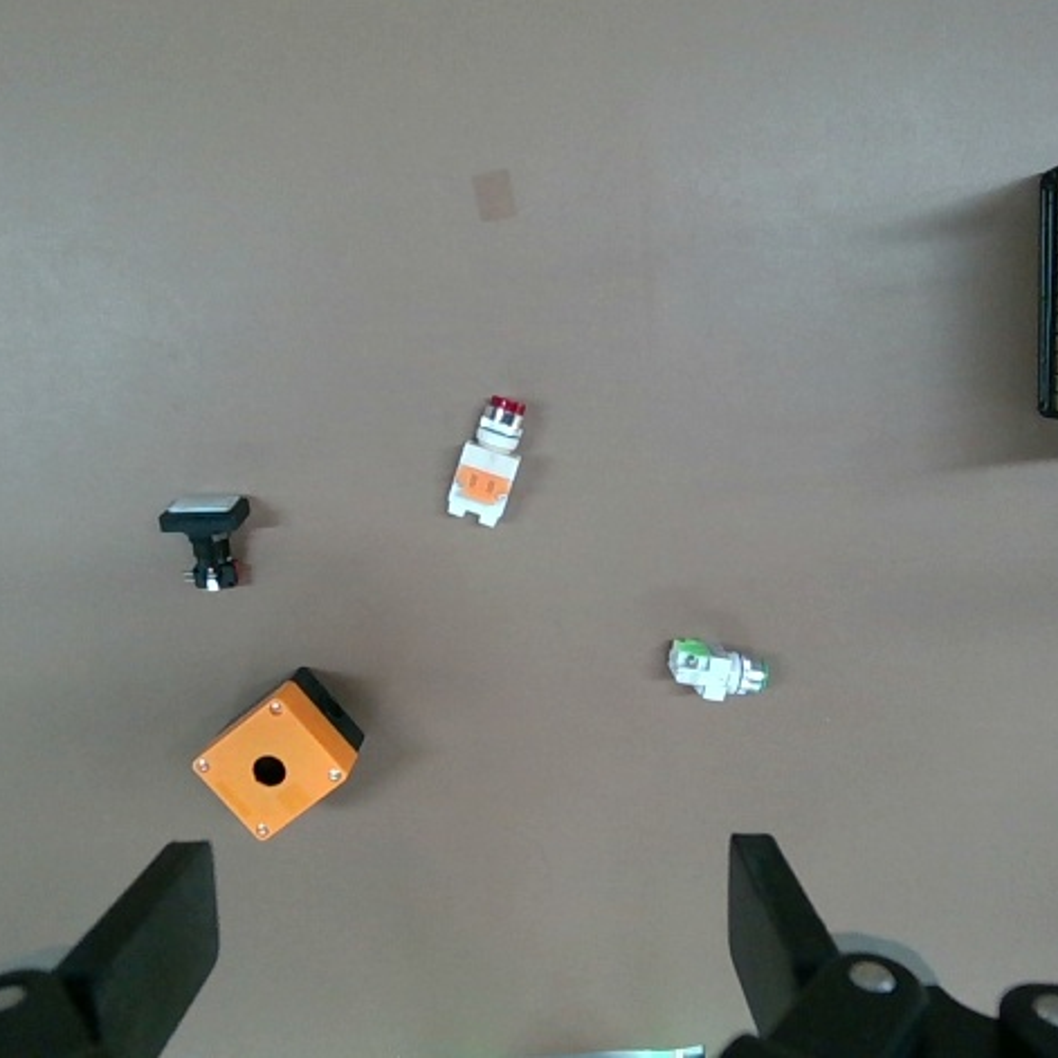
(1) How much jaw opening does the orange box at (284,755) require in cm? Format: JSON
Solution: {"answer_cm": 9.6}
(2) Distance of the orange box at (284,755) from the lens in cm? Format: JSON
Solution: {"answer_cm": 56.1}
